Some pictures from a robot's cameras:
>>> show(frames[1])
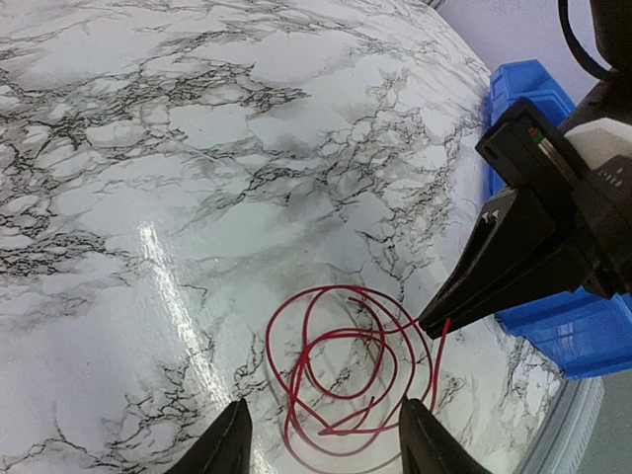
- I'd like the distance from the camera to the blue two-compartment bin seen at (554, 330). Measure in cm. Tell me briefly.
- 25.0 centimetres.
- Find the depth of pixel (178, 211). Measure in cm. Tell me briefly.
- Depth: 18.0 centimetres.
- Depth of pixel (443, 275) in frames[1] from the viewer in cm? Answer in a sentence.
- The camera is 25.9 centimetres from pixel (443, 275) in frames[1].
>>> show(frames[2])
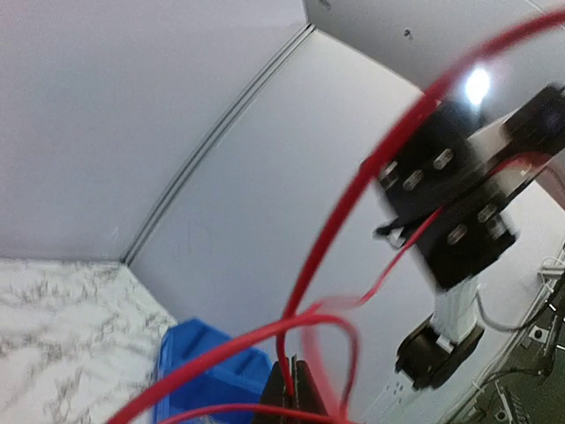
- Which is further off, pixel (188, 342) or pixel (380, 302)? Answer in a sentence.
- Pixel (380, 302) is more distant.
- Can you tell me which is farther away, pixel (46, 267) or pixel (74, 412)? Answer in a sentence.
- I'd go with pixel (46, 267).
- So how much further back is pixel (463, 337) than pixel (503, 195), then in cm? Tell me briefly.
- Around 23.5 centimetres deeper.
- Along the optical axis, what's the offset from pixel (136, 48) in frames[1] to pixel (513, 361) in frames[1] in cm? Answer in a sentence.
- Depth difference is 5.3 centimetres.
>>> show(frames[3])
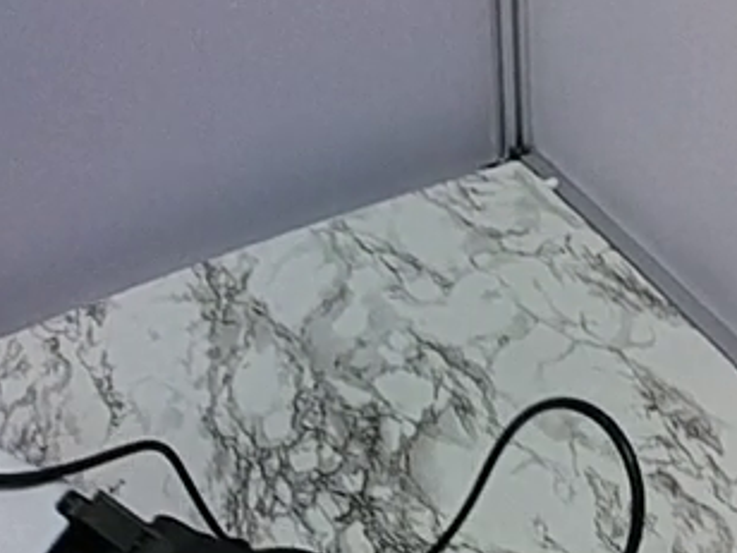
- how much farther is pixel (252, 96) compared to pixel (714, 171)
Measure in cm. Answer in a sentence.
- It's 20.3 centimetres farther away.
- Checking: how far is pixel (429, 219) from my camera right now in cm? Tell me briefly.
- Roughly 82.5 centimetres.
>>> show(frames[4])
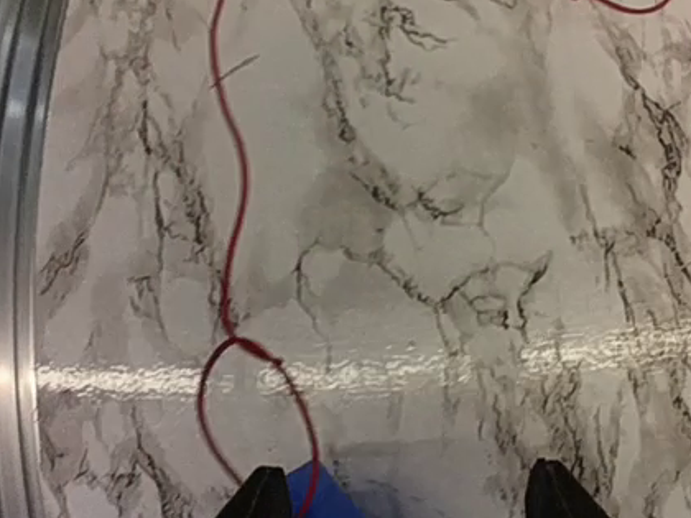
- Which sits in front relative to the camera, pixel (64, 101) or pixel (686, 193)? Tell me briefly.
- Should be pixel (686, 193).
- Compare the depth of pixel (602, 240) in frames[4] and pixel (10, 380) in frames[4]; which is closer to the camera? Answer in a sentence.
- Pixel (602, 240) in frames[4] is closer to the camera.
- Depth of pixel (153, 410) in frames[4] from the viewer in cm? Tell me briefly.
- Around 24.4 centimetres.
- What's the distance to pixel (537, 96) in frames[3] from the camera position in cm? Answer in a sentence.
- It's roughly 87.9 centimetres from the lens.
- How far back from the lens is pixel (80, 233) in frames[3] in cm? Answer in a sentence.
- That's 82.5 centimetres.
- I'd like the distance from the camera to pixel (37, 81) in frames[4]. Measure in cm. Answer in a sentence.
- I'd say 29.8 centimetres.
